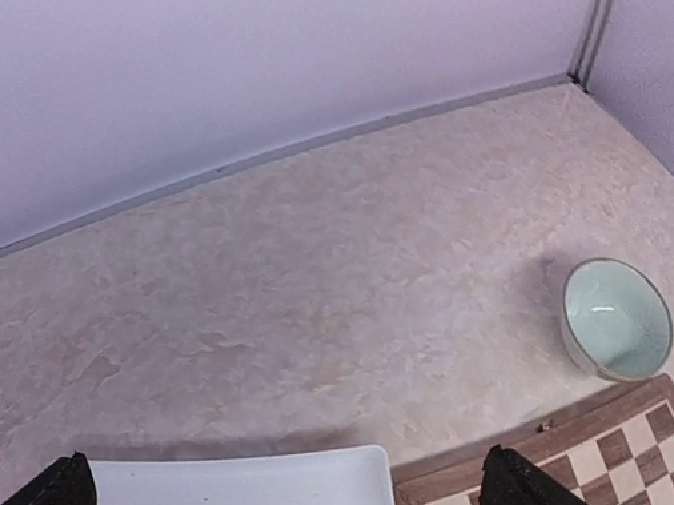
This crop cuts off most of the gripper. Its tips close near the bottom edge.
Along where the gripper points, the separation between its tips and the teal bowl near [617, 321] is 23 cm.
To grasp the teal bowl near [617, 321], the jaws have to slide right.
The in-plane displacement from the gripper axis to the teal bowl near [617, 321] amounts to 32 cm right and 13 cm down.
